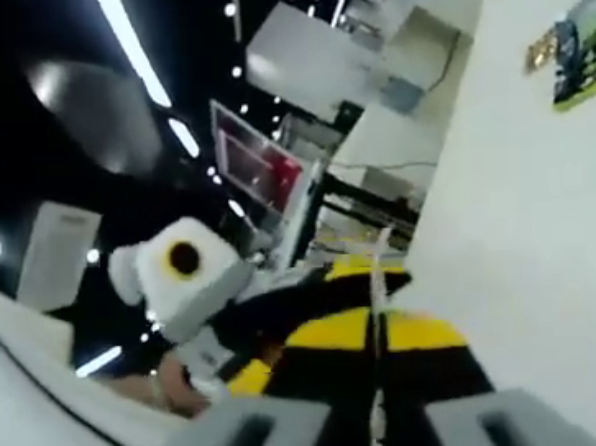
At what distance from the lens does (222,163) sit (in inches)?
34.88

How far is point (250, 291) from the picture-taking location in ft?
0.781

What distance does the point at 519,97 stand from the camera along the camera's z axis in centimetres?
33.4

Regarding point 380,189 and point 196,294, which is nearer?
point 196,294

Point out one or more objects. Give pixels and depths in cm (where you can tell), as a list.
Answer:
- green packet (588,51): 20.6 cm
- sachet (376,335)

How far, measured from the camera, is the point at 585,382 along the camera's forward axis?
138 millimetres

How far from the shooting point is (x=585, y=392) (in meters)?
0.134

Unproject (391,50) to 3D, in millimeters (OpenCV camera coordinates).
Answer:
(938, -1816, 3184)

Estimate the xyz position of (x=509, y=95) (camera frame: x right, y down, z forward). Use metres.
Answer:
(0.270, -0.160, 0.360)

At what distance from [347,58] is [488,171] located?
4.517m

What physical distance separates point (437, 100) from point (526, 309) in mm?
3379

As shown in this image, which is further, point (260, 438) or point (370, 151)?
point (370, 151)

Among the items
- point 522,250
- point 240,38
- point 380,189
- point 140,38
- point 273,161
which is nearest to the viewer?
point 522,250

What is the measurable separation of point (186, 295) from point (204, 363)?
1.71 inches

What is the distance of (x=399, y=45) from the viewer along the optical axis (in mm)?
3175

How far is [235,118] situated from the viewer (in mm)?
638

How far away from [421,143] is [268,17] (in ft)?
12.035

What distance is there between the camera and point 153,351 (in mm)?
5245
